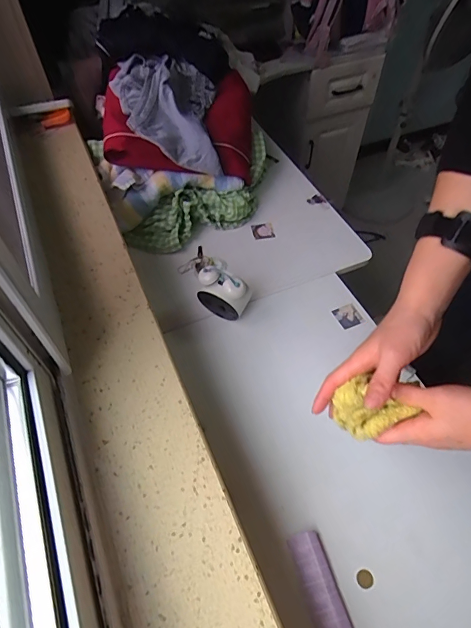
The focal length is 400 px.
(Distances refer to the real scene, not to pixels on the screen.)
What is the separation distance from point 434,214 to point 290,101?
1210 mm

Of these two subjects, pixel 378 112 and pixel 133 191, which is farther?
pixel 378 112

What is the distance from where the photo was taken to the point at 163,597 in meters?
0.377

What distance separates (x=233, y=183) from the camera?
2.819ft

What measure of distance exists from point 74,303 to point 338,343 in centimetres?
43.6

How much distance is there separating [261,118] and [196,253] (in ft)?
2.593

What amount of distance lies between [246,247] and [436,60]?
1.128 metres

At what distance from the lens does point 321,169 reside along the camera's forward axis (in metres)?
1.757

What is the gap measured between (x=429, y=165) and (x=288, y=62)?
1.365 metres

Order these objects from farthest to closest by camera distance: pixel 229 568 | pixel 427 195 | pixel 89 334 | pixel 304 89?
pixel 427 195, pixel 304 89, pixel 89 334, pixel 229 568

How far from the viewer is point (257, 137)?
37.13 inches

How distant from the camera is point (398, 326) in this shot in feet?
1.227

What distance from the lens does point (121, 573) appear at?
388 mm

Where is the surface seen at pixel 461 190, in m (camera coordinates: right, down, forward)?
(0.202, -0.110, 0.360)

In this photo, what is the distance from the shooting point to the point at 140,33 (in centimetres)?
85.1

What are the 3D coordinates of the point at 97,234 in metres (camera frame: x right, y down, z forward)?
(-0.226, -0.130, 0.658)

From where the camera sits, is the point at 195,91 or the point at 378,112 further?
the point at 378,112

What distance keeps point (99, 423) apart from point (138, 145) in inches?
21.52

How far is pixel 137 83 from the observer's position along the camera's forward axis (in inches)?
31.40

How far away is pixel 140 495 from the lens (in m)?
0.429

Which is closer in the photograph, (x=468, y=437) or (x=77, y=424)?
(x=468, y=437)

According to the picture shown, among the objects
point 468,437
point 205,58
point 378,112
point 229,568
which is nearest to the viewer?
point 468,437

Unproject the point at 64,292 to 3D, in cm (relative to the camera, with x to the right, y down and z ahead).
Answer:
(-24.8, -3.2, 58.6)
